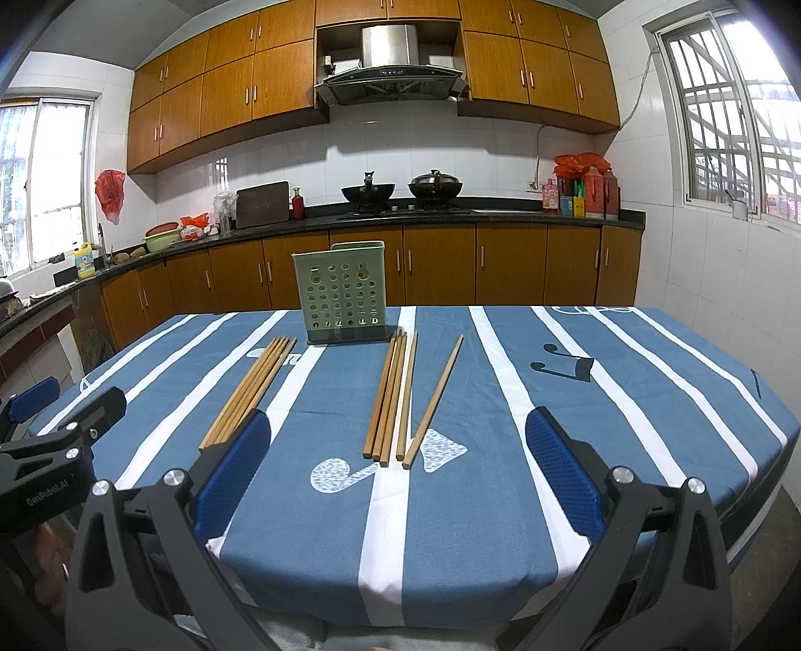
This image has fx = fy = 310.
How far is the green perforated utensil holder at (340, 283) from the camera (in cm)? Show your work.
True size ~ 12.5 cm
Opposite edges: (300, 297), (384, 288)
Size in pixels = sqrt((384 - 300)**2 + (297 - 288)**2) = 84 px
Depth = focal length * true size / size in pixels = 310 * 12.5 / 84 = 46.1 cm
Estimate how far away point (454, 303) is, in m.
1.641
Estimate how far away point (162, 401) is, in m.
0.311
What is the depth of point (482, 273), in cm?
157.4
